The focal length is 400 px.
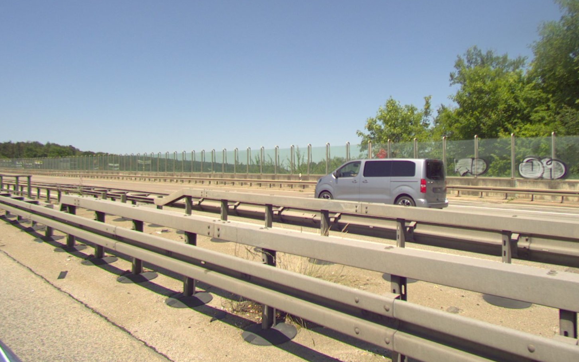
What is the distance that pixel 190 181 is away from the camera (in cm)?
4340

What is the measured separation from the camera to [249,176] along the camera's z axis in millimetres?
38048

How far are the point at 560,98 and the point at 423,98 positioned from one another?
11.4m

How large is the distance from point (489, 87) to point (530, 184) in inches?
679

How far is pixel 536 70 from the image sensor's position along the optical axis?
24.5 m

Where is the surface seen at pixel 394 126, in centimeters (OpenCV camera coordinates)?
(848, -429, 3125)

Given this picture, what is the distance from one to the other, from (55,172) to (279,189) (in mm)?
65563

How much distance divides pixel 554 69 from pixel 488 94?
444 cm

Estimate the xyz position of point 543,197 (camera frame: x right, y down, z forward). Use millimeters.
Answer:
(6840, 426, 10230)

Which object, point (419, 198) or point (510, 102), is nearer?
point (419, 198)

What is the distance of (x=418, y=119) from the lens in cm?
3336

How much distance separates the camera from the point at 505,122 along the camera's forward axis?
25.3 meters

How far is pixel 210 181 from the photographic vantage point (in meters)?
40.5

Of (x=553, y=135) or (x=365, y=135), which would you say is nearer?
(x=553, y=135)

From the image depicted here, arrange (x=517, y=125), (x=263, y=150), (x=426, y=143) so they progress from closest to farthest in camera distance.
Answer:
1. (x=517, y=125)
2. (x=426, y=143)
3. (x=263, y=150)

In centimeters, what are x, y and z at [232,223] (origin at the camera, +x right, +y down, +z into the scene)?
(-145, 106, 1044)

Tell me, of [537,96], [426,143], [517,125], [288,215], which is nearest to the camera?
[288,215]

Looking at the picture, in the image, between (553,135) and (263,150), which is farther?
(263,150)

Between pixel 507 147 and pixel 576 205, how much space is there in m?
6.27

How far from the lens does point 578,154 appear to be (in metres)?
19.3

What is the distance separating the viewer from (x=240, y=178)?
128 feet

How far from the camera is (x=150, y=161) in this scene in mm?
52859

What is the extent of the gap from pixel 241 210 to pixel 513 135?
63.2ft
